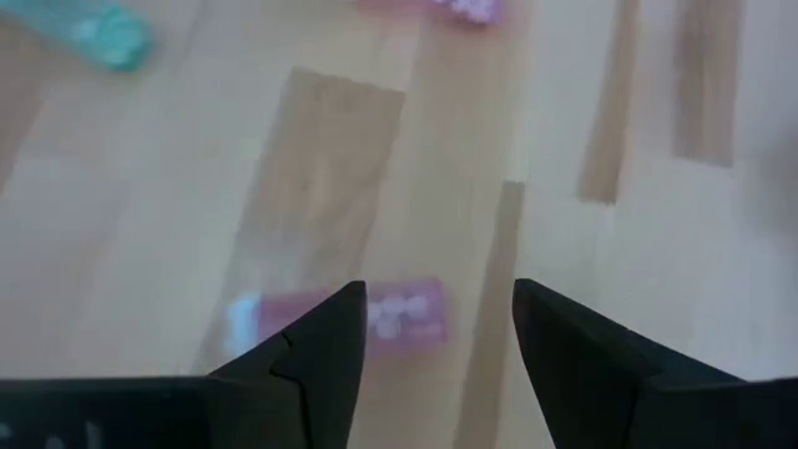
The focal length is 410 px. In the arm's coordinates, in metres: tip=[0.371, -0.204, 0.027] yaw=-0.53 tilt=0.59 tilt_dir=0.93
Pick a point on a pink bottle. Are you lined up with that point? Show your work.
Pink bottle: pixel (415, 317)
Going straight down, the gripper lands at: (425, 305)
Gap right in the image ≈ -0.004 m
Gap up in the image ≈ -0.005 m
Image right, in the arm's axes = (cos(yaw), sin(yaw)) = (cos(-0.53), sin(-0.53)) = (0.863, -0.506)
Image up, in the arm's axes = (-sin(yaw), cos(yaw)) = (0.506, 0.863)
Move = gap right × image right + gap up × image up = -0.004 × (0.863, -0.506) + (-0.005) × (0.506, 0.863) = (-0.006, -0.002) m
New position = tip + move = (0.371, -0.204) + (-0.006, -0.002) = (0.365, -0.206) m
Distance to move = √((-0.006)² + (-0.002)²) = 0.006 m
Lined up (within 0.02 m)? 0.006 < 0.02, so yes
